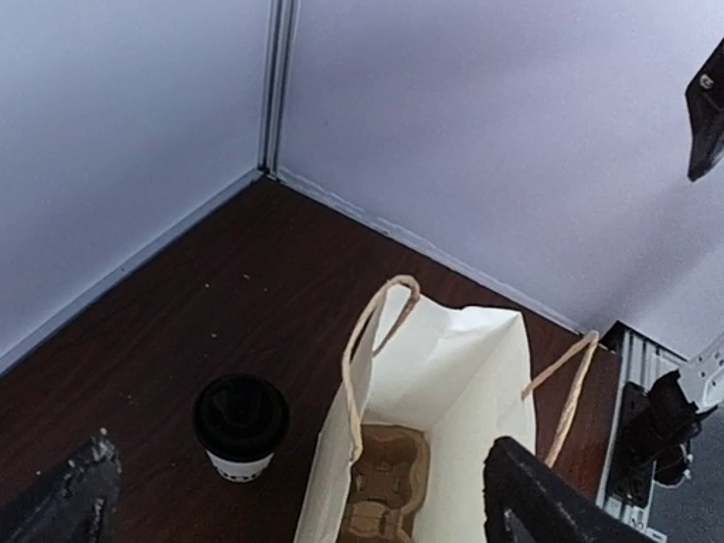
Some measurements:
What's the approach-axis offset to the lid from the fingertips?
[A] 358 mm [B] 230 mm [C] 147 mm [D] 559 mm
[B] 230 mm
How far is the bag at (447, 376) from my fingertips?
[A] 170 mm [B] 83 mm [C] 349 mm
[C] 349 mm
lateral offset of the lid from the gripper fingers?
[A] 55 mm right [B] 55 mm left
[B] 55 mm left
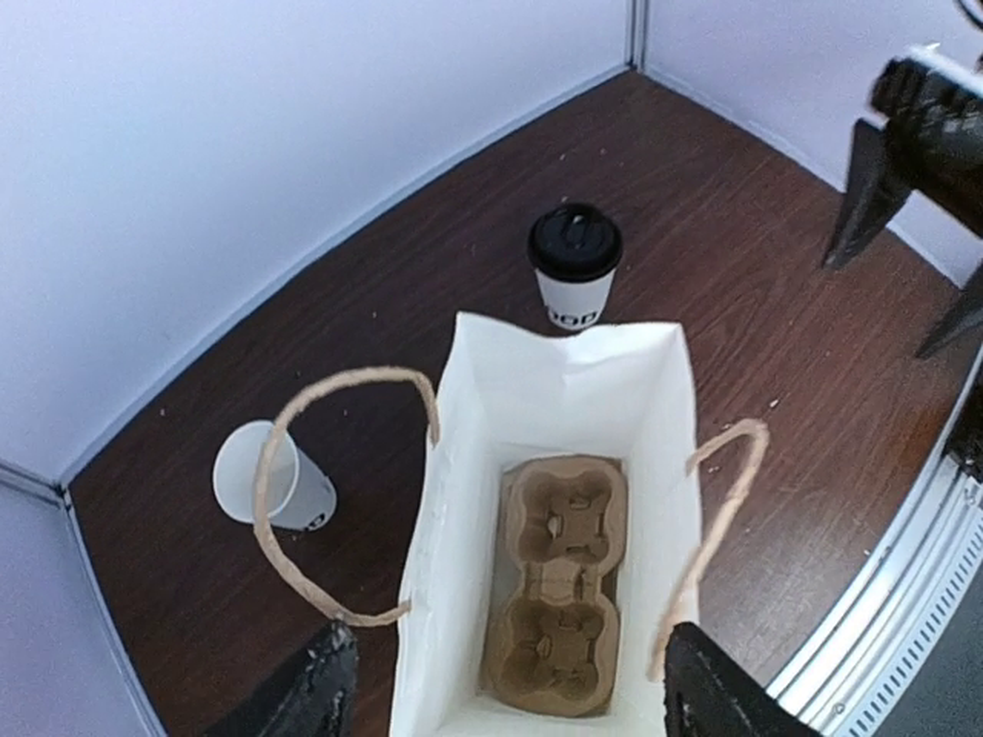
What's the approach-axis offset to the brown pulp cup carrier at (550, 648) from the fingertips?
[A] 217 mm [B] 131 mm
[A] 217 mm
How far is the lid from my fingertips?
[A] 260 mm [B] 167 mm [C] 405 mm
[C] 405 mm
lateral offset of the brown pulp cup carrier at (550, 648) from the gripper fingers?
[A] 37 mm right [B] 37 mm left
[A] 37 mm right
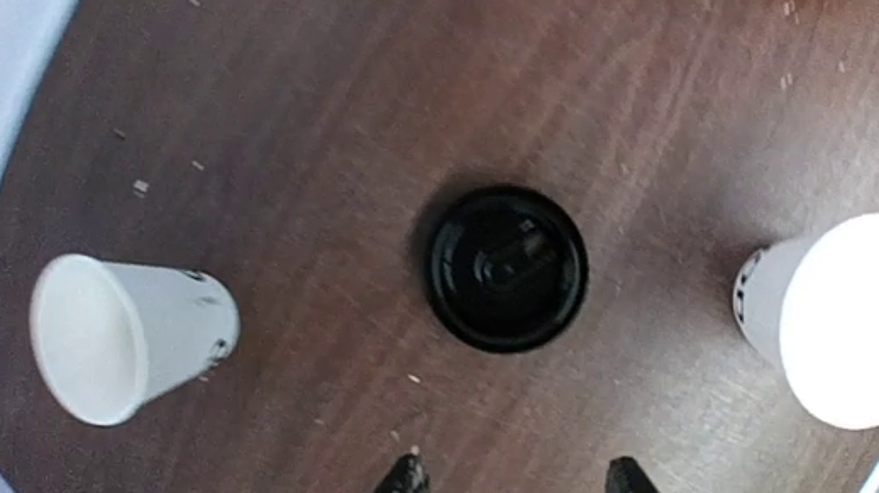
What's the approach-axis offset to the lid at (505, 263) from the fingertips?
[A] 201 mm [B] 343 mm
[A] 201 mm
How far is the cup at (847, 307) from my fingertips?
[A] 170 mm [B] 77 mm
[A] 170 mm
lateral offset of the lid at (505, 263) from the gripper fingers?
6 mm left
